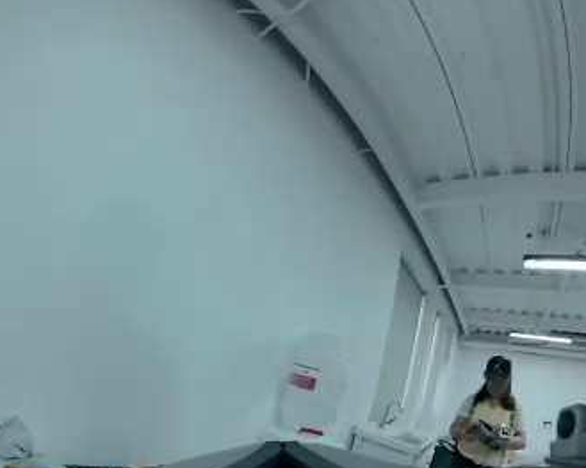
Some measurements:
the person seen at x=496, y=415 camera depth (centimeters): 119.5
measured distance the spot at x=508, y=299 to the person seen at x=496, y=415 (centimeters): 275.8
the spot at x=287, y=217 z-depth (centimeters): 128.9
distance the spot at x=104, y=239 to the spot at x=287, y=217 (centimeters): 78.9
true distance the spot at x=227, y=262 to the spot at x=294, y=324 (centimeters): 46.8
